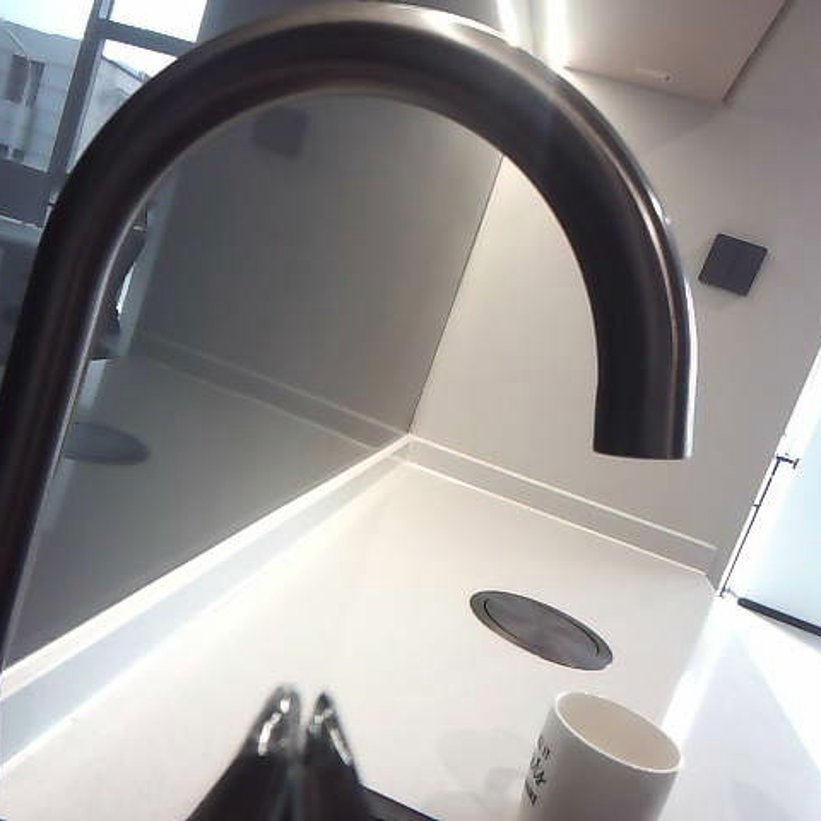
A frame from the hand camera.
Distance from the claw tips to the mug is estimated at 44.6 centimeters.
